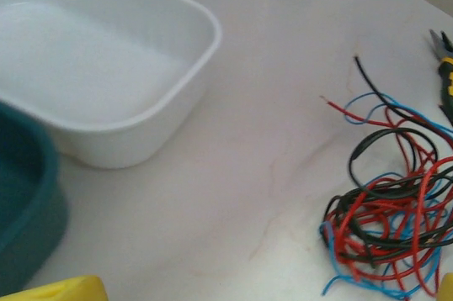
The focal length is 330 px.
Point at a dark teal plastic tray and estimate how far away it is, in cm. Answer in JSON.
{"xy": [38, 225], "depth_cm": 17.2}
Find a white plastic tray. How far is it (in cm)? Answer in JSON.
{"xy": [103, 53], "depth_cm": 31.4}
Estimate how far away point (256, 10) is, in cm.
40.6
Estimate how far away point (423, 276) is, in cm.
24.7
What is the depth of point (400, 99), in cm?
36.0
